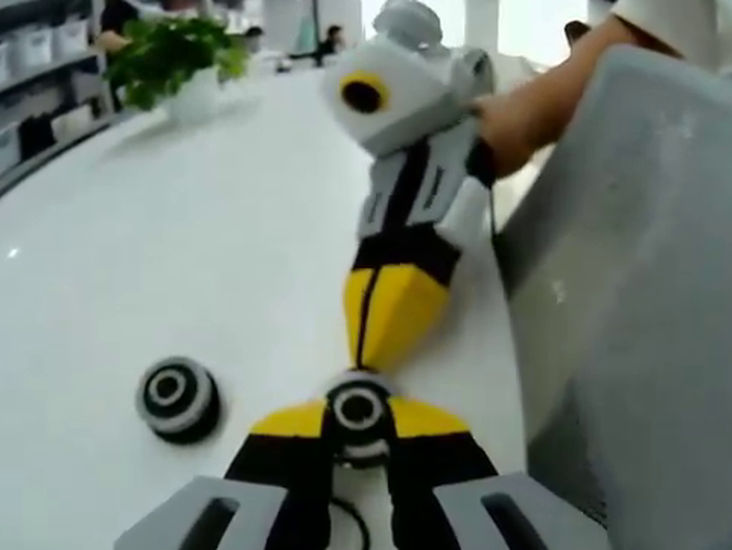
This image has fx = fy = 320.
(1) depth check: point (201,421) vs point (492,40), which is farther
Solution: point (492,40)
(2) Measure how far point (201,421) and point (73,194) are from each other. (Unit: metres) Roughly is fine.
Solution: ~0.53 m
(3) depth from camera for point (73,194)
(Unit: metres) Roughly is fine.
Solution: ~0.37 m
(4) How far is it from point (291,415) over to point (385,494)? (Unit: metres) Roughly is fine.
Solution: ~0.06 m
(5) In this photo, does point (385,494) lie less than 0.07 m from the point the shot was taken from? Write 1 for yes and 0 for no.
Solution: 0
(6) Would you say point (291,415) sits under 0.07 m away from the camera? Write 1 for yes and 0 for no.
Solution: 0
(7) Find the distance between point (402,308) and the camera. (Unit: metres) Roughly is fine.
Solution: ~0.14 m
